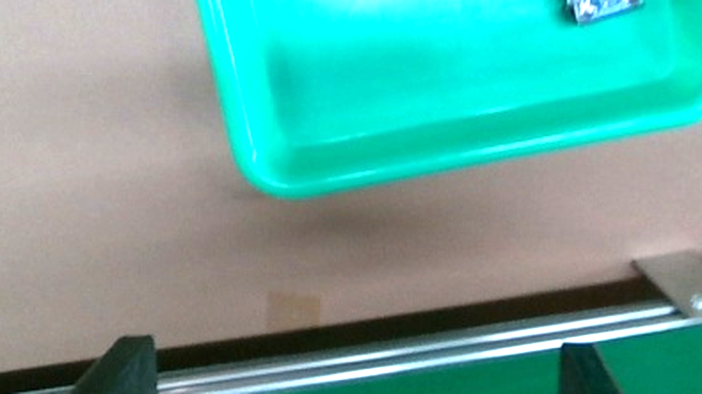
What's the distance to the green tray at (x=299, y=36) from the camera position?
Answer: 35.5cm
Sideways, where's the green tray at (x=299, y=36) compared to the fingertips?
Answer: left 4.4cm
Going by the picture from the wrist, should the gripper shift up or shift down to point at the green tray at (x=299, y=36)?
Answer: up
